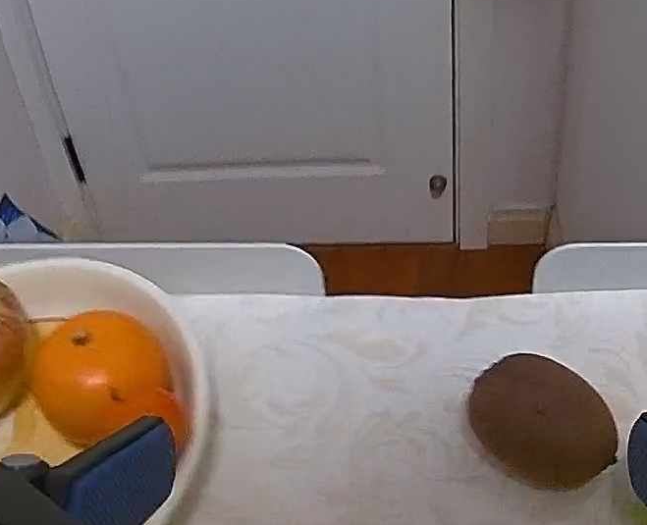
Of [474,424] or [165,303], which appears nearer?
[474,424]

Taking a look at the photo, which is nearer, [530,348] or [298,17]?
[530,348]

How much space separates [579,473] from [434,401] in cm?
7.7

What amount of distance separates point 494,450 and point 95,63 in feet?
3.959

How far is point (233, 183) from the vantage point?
4.770 feet

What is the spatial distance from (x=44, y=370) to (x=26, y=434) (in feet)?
0.171

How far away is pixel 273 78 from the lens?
1.278 metres

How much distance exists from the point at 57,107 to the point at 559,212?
0.991m

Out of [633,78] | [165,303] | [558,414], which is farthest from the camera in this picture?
[633,78]

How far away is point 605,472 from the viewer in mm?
283

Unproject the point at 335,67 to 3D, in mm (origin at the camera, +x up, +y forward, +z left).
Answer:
(340, 1250, -17)

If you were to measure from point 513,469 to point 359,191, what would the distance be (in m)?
1.167

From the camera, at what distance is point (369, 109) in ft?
4.270

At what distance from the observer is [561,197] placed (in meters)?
1.315

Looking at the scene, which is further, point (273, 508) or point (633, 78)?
point (633, 78)

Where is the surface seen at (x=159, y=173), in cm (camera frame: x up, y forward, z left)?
(17.9, 145.5, 33.4)

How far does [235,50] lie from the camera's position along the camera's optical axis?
1247 mm

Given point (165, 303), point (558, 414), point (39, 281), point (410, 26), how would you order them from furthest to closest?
point (410, 26)
point (39, 281)
point (165, 303)
point (558, 414)

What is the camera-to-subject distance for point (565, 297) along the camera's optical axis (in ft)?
1.143

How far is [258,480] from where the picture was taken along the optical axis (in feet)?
0.990

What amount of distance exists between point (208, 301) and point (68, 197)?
1.230 meters

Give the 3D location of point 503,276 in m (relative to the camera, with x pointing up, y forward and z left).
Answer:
(-0.028, 1.426, -0.355)

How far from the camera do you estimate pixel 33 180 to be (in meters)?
1.406
